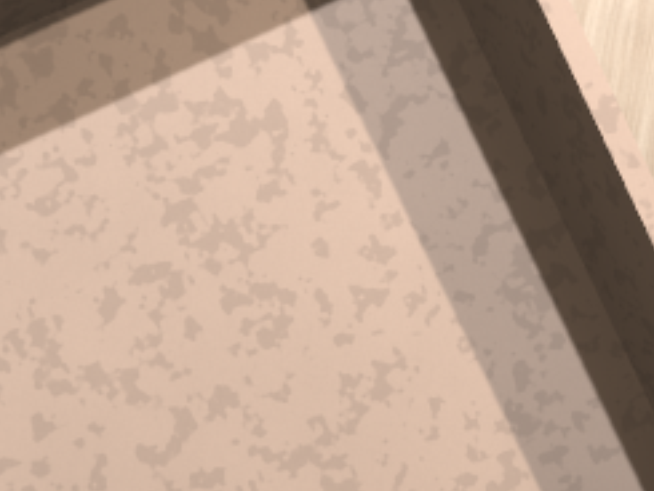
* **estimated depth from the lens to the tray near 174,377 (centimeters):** 19
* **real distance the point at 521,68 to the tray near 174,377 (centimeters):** 8
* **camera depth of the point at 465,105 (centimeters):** 21
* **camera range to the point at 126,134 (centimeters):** 19
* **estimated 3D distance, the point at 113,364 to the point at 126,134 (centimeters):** 4
